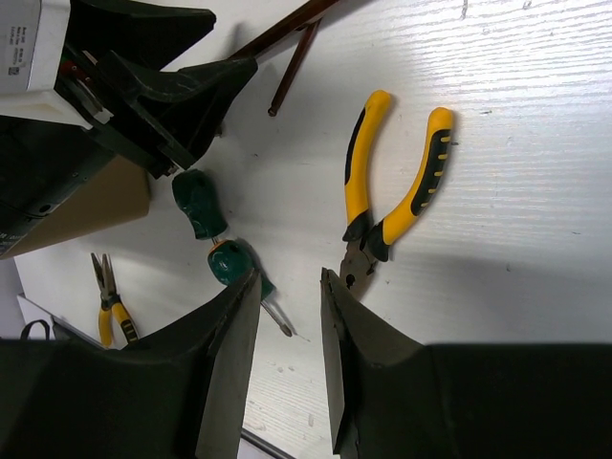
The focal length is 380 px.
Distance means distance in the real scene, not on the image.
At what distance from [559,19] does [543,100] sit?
0.111 feet

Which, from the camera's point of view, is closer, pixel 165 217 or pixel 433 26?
pixel 433 26

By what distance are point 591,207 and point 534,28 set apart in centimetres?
8.8

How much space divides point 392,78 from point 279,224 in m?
0.137

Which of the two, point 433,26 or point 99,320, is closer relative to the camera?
point 433,26

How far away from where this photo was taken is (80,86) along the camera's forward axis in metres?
0.163

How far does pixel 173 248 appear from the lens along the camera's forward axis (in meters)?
0.402

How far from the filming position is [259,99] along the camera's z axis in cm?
27.8

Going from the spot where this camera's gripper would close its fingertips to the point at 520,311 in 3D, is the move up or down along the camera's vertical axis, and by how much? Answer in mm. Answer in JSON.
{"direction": "down", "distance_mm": 26}

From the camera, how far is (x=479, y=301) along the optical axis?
0.219 meters

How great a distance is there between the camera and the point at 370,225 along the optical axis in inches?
9.76

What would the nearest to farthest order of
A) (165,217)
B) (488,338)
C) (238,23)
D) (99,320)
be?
1. (488,338)
2. (238,23)
3. (165,217)
4. (99,320)

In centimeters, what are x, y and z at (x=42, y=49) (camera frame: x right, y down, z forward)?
(-9.4, -6.6, 13.1)

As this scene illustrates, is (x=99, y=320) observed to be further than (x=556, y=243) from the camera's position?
Yes

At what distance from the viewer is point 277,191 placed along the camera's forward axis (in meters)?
0.291

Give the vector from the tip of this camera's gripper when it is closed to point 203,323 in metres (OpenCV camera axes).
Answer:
(-0.018, 0.004, -0.061)

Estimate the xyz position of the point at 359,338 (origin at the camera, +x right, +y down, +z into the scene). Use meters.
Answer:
(0.011, 0.022, 0.080)

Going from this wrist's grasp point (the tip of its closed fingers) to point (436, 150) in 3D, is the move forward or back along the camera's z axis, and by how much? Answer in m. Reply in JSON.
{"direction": "forward", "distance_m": 0.048}

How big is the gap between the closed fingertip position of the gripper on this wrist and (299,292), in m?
0.159

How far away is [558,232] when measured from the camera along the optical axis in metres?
0.186

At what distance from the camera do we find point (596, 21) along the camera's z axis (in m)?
0.158

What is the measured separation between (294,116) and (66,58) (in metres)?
0.141

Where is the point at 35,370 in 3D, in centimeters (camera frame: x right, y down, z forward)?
(-2.3, 1.2, 3.2)

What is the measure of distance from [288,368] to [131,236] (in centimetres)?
25.5

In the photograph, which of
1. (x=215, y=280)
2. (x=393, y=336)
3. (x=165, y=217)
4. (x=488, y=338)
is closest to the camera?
(x=393, y=336)

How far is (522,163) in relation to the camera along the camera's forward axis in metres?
0.187

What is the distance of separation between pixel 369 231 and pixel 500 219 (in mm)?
77
